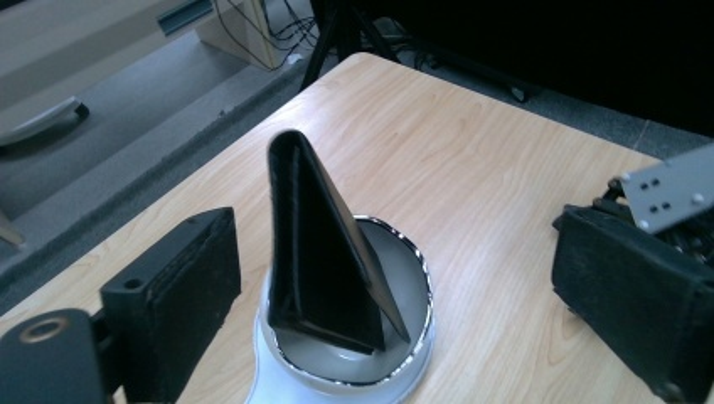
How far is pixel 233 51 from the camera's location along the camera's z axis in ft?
5.910

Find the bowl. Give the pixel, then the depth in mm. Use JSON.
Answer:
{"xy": [408, 283], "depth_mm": 311}

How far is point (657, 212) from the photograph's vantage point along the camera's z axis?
0.262m

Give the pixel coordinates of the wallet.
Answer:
[315,253]

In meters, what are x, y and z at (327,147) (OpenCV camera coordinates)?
(-0.041, -0.075, 0.498)

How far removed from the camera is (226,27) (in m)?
1.679

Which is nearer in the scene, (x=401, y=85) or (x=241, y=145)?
(x=241, y=145)

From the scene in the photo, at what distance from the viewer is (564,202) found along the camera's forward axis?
1.337 feet

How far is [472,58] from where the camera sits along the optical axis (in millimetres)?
1432

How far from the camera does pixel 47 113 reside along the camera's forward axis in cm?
151.0

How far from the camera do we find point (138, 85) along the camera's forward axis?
176.3cm

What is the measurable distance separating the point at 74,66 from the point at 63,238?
572mm

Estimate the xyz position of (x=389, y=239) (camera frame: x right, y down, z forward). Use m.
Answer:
(0.027, 0.031, 0.306)

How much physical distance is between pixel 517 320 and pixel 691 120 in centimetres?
126.4

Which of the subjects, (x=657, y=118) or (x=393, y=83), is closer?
(x=393, y=83)

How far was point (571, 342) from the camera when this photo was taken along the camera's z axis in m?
0.320

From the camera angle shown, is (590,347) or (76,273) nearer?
(590,347)

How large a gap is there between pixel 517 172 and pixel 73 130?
1.874m

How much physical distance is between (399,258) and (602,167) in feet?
0.976
